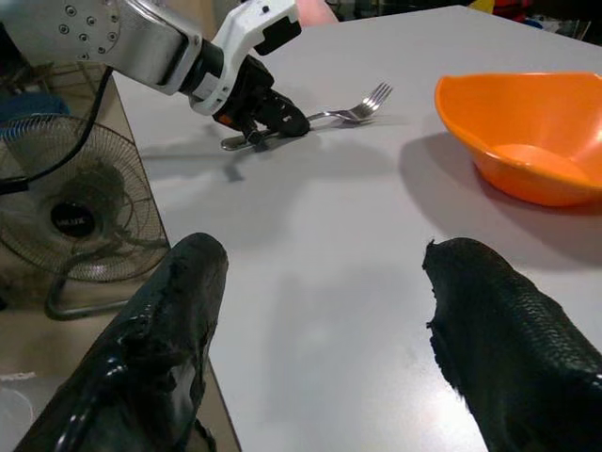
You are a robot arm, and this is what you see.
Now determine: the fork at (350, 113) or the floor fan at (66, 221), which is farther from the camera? The floor fan, by depth.
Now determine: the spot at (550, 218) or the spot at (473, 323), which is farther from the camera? The spot at (550, 218), by depth.
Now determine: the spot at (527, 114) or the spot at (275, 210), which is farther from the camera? The spot at (527, 114), by depth.
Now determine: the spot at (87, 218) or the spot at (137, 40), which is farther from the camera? The spot at (87, 218), by depth.
